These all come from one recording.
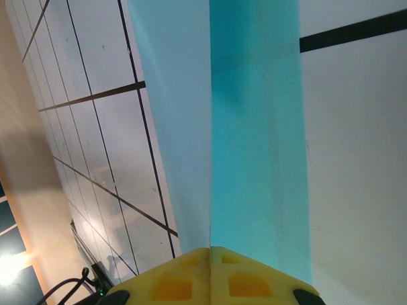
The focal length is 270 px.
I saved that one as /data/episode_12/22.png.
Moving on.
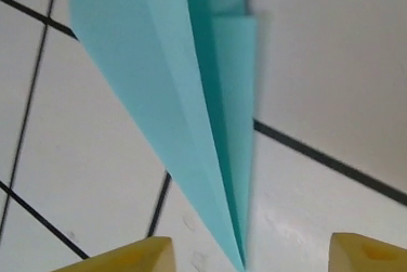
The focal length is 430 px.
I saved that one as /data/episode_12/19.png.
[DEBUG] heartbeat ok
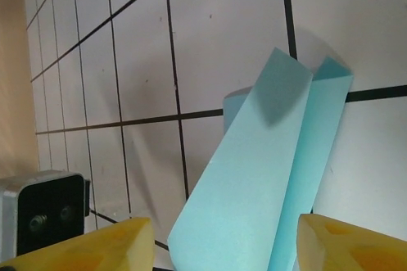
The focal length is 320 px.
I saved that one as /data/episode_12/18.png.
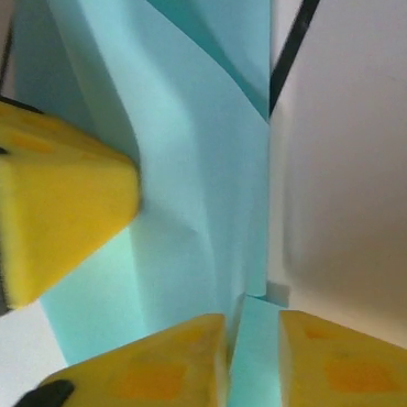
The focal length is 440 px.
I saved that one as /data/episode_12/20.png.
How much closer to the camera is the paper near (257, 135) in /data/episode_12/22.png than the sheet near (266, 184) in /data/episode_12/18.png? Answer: 1.2 in.
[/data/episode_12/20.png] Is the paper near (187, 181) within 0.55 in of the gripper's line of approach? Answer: No.
